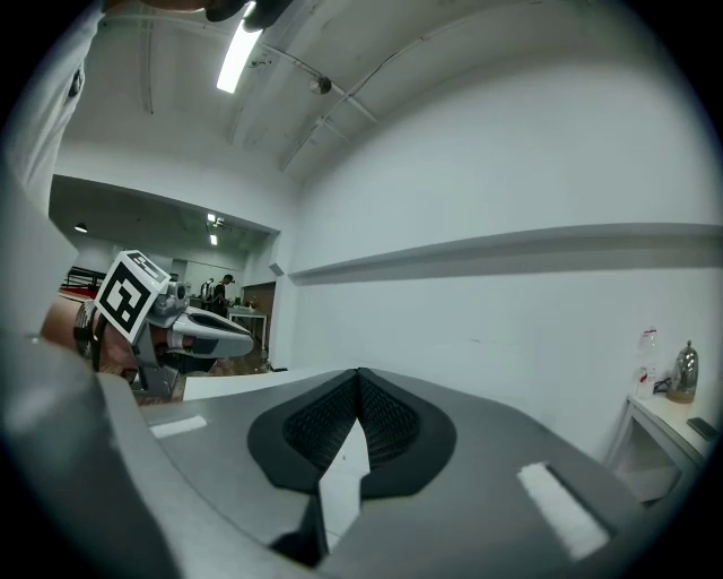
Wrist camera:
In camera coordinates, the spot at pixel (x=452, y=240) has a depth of 0.80 m.
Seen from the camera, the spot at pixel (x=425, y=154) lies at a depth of 0.98 m.
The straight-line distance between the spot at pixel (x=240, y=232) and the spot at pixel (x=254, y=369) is 4.39 m.
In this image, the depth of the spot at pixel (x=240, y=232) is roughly 4.62 m.
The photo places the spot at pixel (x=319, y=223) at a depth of 1.91 m.
